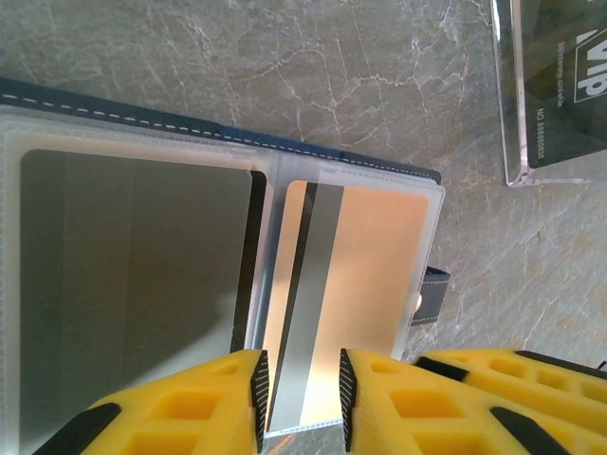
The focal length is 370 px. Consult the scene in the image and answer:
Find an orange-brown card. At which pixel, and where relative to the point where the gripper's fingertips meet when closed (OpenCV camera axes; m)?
(379, 256), offset (0.026, -0.025, 0.031)

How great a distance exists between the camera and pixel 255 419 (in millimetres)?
76

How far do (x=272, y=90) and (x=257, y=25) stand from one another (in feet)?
0.055

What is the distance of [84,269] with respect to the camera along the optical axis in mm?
78

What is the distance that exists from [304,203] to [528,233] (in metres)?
0.198

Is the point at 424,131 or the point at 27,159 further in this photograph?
the point at 424,131

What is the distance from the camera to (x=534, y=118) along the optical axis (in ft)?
0.587

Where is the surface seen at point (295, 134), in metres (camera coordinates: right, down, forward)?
(-0.001, -0.029, 0.114)

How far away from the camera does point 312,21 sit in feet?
0.352

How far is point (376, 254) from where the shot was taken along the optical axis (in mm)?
124

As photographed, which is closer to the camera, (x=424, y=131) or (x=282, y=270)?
(x=282, y=270)

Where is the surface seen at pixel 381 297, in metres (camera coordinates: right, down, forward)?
(0.029, 0.024, 0.130)

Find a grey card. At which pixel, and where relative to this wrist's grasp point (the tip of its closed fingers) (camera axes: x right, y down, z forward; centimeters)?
(133, 256), offset (-3.8, -2.8, -1.0)

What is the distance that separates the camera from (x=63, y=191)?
72 millimetres

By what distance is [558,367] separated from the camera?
11.9cm

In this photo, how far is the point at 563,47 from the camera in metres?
0.159

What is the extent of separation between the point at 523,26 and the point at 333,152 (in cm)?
10.9

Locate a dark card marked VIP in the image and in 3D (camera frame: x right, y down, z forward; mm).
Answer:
(560, 76), at (117, -68, 166)

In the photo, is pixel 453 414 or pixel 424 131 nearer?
pixel 453 414

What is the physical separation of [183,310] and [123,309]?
0.014m
